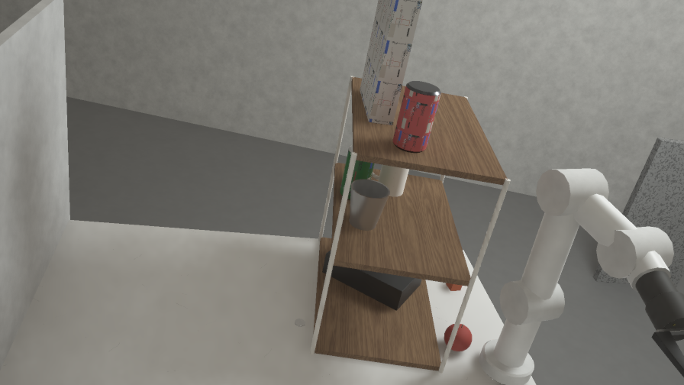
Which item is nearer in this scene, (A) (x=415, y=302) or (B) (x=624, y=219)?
(B) (x=624, y=219)

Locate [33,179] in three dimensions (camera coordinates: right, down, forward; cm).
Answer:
(-62.7, -2.7, 125.0)

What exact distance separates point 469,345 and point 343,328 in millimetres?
293

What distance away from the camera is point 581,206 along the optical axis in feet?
3.825

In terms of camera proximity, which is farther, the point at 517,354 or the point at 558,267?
the point at 517,354

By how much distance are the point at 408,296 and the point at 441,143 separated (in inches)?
19.07

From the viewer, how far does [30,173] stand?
122.5 centimetres

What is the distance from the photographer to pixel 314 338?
1.310 metres

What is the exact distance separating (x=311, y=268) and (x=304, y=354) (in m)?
0.319

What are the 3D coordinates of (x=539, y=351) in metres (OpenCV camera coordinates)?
(0.880, 0.707, 2.739)

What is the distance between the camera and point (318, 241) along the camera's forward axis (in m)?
1.730

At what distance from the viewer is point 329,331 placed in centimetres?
138.9

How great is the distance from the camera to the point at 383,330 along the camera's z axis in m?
1.426

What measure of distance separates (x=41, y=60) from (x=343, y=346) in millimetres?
862

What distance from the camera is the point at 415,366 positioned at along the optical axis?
4.438 feet

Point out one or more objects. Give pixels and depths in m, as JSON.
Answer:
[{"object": "cup", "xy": [366, 206], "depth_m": 1.302}, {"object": "can", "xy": [416, 116], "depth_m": 1.122}]

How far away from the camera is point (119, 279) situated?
1433 millimetres
